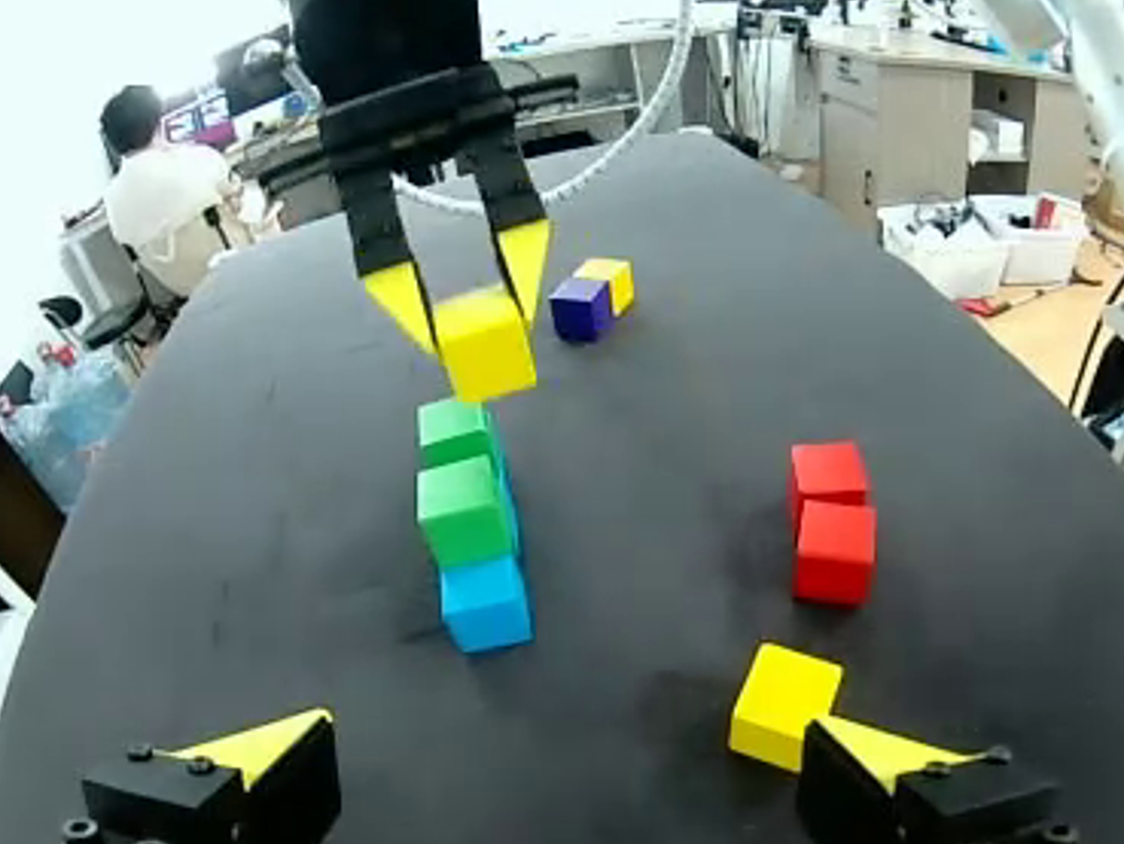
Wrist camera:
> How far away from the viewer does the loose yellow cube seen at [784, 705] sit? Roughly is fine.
0.19 metres
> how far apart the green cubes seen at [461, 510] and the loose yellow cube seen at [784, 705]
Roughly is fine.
0.14 metres
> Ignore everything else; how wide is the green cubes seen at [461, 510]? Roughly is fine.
0.03 metres
